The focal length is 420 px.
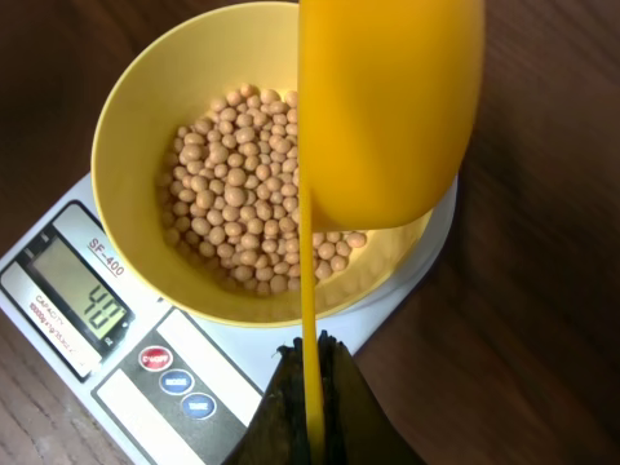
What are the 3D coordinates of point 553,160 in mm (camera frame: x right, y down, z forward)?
(138, -41, 238)

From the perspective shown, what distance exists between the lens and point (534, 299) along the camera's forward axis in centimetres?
21.8

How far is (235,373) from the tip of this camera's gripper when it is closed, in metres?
0.099

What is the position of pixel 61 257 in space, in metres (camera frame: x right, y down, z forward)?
(-0.119, 0.012, 0.197)

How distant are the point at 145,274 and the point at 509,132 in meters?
0.211

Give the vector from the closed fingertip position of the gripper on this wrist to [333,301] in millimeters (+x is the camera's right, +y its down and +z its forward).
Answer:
(10, -11, 50)

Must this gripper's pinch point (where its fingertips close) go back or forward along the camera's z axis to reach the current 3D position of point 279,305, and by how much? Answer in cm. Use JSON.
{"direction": "forward", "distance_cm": 6.1}

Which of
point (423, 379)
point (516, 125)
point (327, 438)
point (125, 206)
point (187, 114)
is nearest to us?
point (327, 438)

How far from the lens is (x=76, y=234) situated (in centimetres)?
19.9

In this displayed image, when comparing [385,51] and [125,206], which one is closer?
[385,51]

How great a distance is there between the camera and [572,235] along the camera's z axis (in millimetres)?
227

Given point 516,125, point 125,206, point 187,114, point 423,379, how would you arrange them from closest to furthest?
point 125,206 < point 187,114 < point 423,379 < point 516,125

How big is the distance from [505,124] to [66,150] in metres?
0.250

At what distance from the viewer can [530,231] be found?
0.746ft

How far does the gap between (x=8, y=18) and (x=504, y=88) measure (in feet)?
0.993

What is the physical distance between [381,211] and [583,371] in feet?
0.595

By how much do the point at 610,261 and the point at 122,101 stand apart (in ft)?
0.816

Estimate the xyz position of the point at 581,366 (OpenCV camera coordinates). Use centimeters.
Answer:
(13.7, 6.7, 21.1)

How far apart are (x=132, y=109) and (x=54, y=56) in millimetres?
138

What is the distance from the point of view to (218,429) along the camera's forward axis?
18.1 centimetres

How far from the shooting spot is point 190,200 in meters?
0.172

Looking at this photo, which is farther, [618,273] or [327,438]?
[618,273]

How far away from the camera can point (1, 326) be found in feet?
0.679

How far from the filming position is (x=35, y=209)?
22.2cm

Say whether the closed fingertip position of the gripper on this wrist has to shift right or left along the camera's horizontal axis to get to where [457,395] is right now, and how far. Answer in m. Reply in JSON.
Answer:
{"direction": "right", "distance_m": 0.074}

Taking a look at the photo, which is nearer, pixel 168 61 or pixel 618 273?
pixel 168 61

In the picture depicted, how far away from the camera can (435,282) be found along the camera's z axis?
0.219 meters
